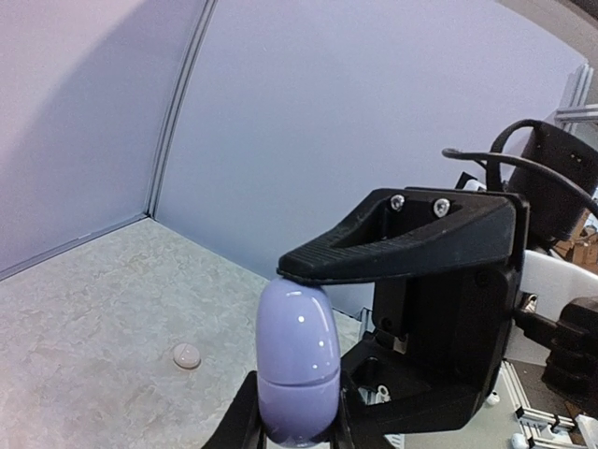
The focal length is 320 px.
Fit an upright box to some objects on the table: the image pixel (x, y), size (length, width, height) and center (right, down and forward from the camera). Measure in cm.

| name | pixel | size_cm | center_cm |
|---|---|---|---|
| small white disc | [186, 355] | [4.8, 3.6, 2.0] | [-19.7, 23.4, 50.2] |

